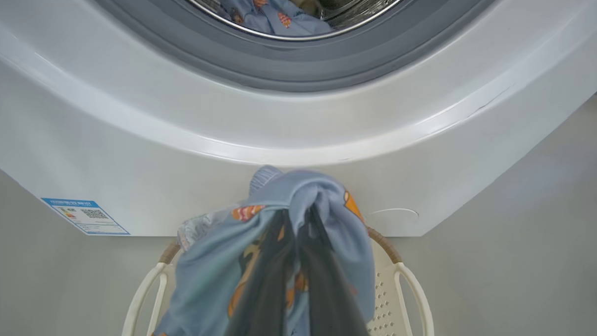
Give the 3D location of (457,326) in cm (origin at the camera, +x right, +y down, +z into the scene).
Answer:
(25.5, 25.6, 37.6)

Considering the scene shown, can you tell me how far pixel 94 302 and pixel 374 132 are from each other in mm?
450

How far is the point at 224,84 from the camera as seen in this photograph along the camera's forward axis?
0.653ft

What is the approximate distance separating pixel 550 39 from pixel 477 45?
0.054 m

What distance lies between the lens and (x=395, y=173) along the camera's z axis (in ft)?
0.931

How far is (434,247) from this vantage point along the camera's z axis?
1.510ft

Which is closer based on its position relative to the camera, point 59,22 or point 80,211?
point 59,22

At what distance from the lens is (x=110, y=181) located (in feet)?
0.865

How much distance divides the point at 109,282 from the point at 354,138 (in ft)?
1.362

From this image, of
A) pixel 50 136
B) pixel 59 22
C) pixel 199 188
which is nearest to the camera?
pixel 59 22

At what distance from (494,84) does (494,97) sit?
1.1cm

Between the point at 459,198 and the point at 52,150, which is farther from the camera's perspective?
the point at 459,198

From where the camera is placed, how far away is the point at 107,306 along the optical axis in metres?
0.342

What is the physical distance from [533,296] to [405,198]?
1.162ft

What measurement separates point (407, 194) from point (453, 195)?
73 mm

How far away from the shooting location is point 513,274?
443 mm

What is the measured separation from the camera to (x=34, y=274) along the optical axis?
350 millimetres

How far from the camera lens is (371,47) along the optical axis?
18.8 centimetres

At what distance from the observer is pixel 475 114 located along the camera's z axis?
0.710 feet

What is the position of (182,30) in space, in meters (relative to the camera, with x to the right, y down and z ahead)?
(-0.087, -0.103, 0.178)

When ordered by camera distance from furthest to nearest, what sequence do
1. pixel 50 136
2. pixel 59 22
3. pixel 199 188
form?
1. pixel 199 188
2. pixel 50 136
3. pixel 59 22

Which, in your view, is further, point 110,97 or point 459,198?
point 459,198

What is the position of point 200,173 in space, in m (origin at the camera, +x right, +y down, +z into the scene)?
(-0.105, 0.007, 0.261)
